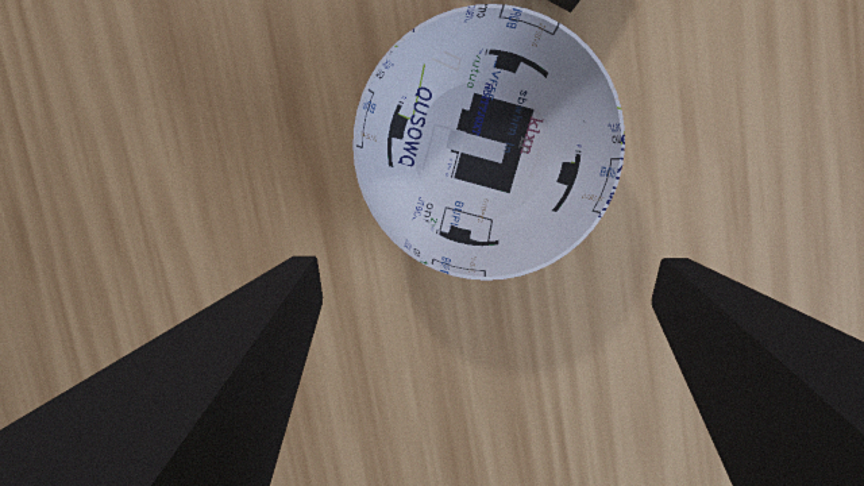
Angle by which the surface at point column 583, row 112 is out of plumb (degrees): 37°
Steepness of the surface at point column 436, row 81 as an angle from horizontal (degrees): 44°
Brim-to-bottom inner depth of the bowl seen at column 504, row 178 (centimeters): 3 cm
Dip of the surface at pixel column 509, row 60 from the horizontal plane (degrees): 47°
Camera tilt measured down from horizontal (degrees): 83°
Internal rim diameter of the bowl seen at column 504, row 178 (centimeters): 9 cm
